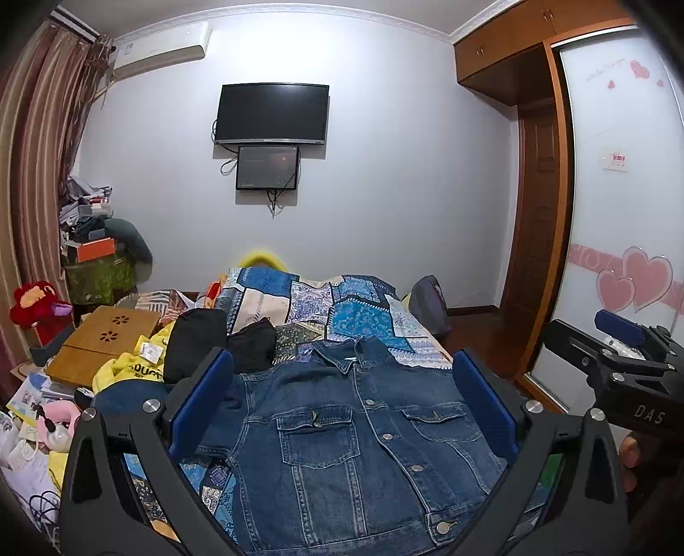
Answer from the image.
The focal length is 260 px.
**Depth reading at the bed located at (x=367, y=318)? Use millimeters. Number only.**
866

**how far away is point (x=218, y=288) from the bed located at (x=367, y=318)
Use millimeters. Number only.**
541

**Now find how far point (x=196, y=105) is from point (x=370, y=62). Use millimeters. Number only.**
1260

